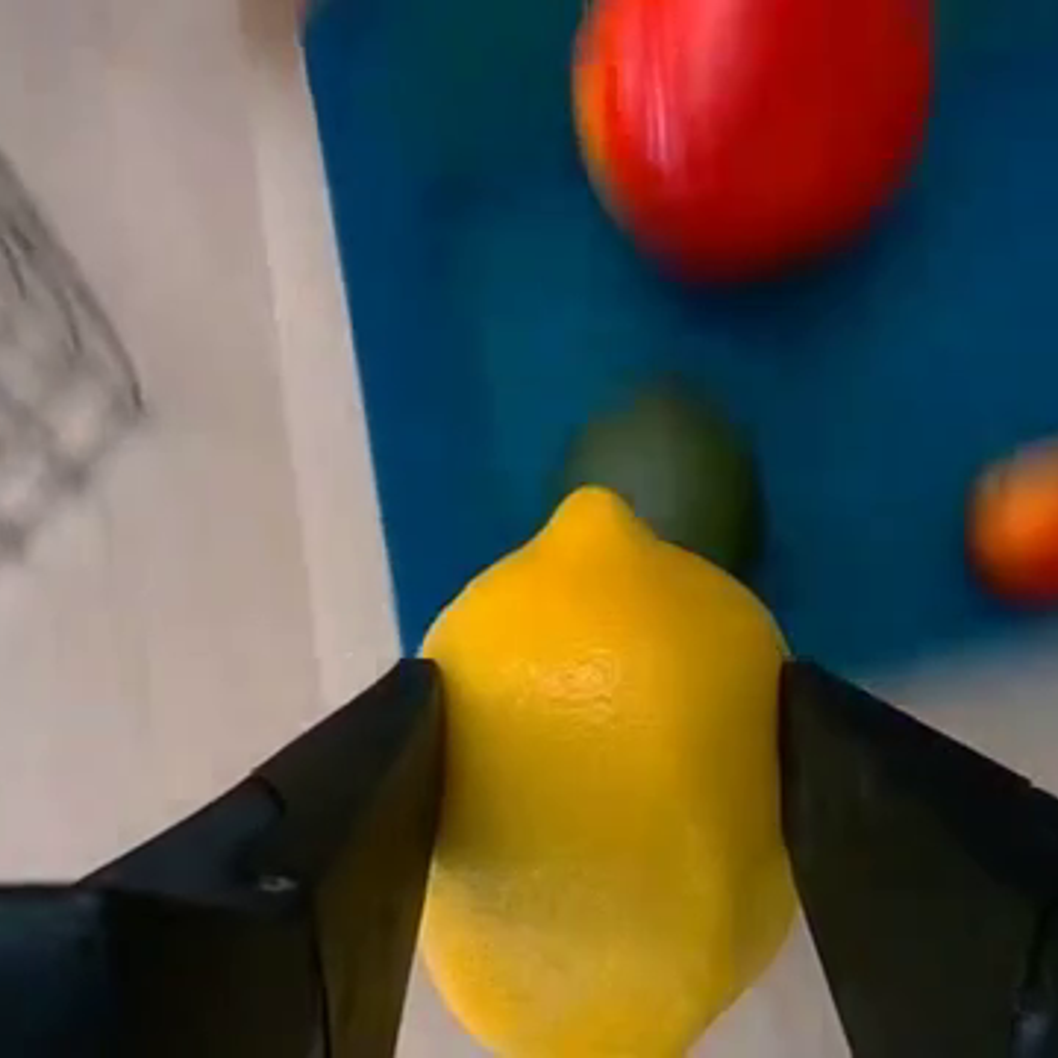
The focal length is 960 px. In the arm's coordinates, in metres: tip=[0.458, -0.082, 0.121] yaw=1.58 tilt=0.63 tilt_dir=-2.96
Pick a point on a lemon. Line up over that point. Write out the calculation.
Lemon: pixel (603, 771)
Spot straight below the gripper: (590, 706)
Offset right in the picture ≈ 0.002 m
Offset up in the picture ≈ -0.008 m
Picture right, in the arm's axes = (cos(yaw), sin(yaw)) = (cos(1.58), sin(1.58)) = (-0.009, 1.000)
Picture up, in the arm's axes = (-sin(yaw), cos(yaw)) = (-1.000, -0.009)
Move = offset right · picture right + offset up · picture up = 0.002 · (-0.009, 1.000) + (-0.008) · (-1.000, -0.009) = (0.008, 0.002) m
Target = tip + move = (0.458, -0.082) + (0.008, 0.002) = (0.466, -0.080) m
Length of the move = √(0.008² + 0.002²) = 0.008 m
Lined up before moving (within 0.02 m)? 0.008 < 0.02, so yes
